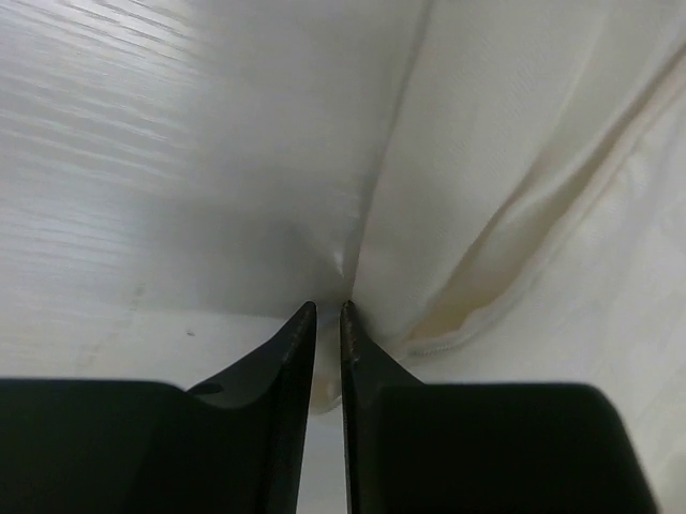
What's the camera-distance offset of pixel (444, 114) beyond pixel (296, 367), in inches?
Estimated 1.1 inches.
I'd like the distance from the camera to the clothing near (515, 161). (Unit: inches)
Depth: 5.4 inches.
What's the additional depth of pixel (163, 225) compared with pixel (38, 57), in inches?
Looks like 1.0 inches.
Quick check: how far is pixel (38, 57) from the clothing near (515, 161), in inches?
About 5.4 inches, straight-line.
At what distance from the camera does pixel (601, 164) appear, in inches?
Approximately 5.8 inches.
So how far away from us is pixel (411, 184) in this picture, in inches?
Its depth is about 5.4 inches.
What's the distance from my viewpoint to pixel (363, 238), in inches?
Its depth is about 5.6 inches.
